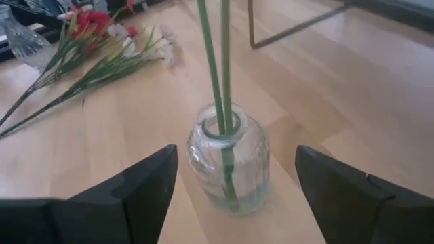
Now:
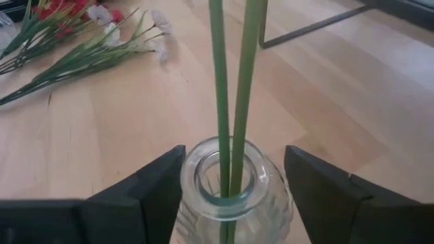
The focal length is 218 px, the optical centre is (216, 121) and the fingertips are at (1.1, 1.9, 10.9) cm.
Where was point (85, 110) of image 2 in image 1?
[111, 109]
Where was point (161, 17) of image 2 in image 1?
[168, 30]
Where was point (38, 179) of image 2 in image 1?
[80, 162]
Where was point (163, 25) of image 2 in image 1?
[169, 36]
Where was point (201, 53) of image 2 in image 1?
[200, 56]
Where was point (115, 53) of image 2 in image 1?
[132, 62]
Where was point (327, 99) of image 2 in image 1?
[308, 87]
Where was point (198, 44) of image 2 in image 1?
[199, 49]
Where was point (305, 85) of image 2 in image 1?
[289, 77]
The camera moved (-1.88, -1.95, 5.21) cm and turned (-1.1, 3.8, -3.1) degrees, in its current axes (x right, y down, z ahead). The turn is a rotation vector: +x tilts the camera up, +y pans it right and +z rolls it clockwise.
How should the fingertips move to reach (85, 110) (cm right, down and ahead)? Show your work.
Match in image 1: (111, 109)
Lens distortion: small
Corrected for the turn = (111, 109) rotated by (1.1, -3.8, 3.1) degrees = (93, 98)
Shift in y = 98 - 110 = -12 px
Pixels from centre = 98 - 121 = -23 px
Depth = (focal length * move down - pixels from centre * move ahead) / shift = (218 * (-1.95) - (-23) * 5.21) / (-12) = (-425.1 - (-119.83)) / (-12) = -305.27 / (-12) = 25.4 cm
Right of the camera = (x - centre x) * depth / focal length = (85 - 216) * 25.4 / 218 = -15.3 cm
Down from the camera = (y - centre y) * depth / focal length = (110 - 121) * 25.4 / 218 = -1.3 cm
Offset = (right, down, depth) - fingertips = (-15.3, -1.3, 25.4) - (1.1, 1.9, 10.9) = (-16.4, -3.2, 14.5) cm
If I closed now, would that point be between the fingertips? no
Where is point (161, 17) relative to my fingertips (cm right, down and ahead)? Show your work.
Match in image 1: (168, 30)
Lens distortion: small
Corrected for the turn = (168, 30) rotated by (1.1, -3.8, 3.1) degrees = (157, 21)
Shift in x = 157 - 161 = -4 px, too small to triangulate
Depth by eye ≈ 30.2 cm
Right of the camera = (x - centre x) * depth / focal length = (161 - 216) * 30.2 / 218 = -7.6 cm
Down from the camera = (y - centre y) * depth / focal length = (17 - 121) * 30.2 / 218 = -14.4 cm
Offset = (right, down, depth) - fingertips = (-7.6, -14.4, 30.2) - (1.1, 1.9, 10.9) = (-8.7, -16.3, 19.3) cm
If I closed now, would that point be between the fingertips? no
